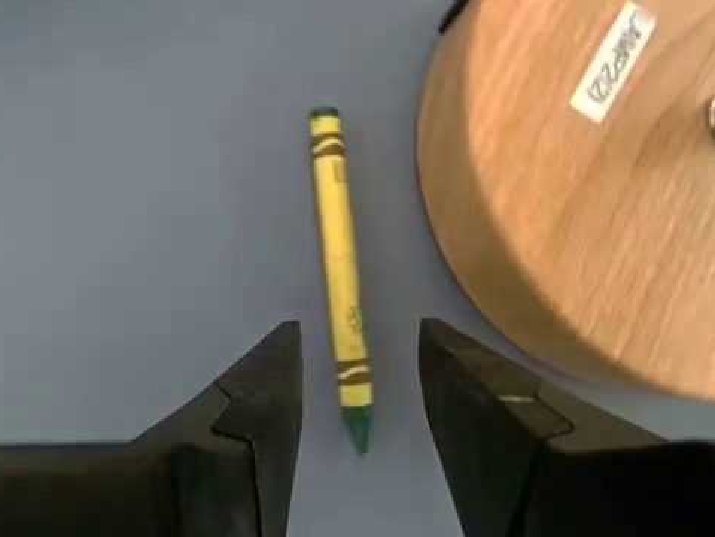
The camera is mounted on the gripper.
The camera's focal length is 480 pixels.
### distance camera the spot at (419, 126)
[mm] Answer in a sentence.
In camera coordinates, the spot at (419, 126) has a depth of 143 mm.

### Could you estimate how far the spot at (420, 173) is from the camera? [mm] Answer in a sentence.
The estimated depth of the spot at (420, 173) from the camera is 142 mm.

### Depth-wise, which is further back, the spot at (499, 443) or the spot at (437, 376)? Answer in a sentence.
Looking at the spot at (499, 443) and the spot at (437, 376), the one further back is the spot at (437, 376).

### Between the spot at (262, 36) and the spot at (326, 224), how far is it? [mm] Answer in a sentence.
The Euclidean distance from the spot at (326, 224) to the spot at (262, 36) measures 59 mm.

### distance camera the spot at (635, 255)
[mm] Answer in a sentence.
The distance from the camera to the spot at (635, 255) is 120 mm.

